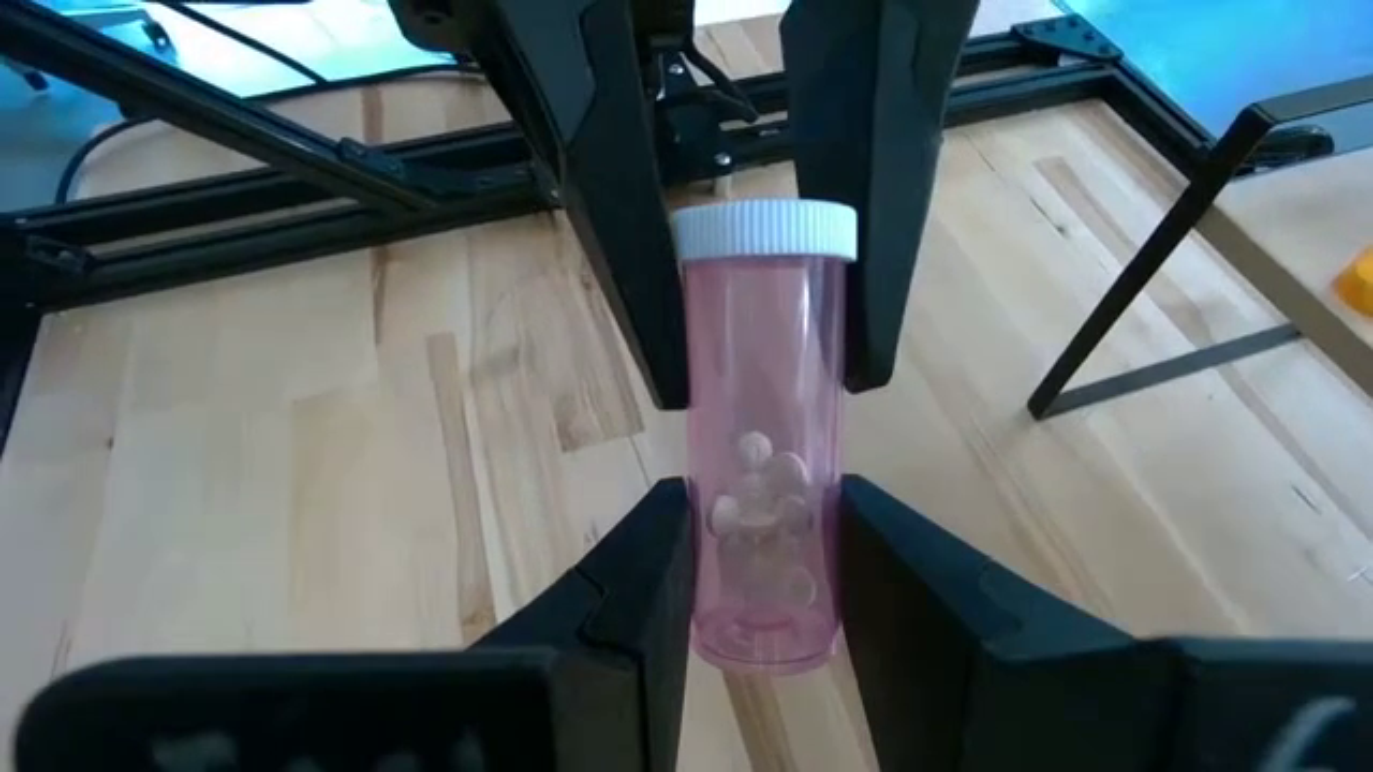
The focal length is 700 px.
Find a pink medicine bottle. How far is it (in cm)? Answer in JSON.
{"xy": [764, 249], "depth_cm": 9.2}
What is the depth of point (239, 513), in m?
0.331
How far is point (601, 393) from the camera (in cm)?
37.1
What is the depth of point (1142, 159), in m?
0.486
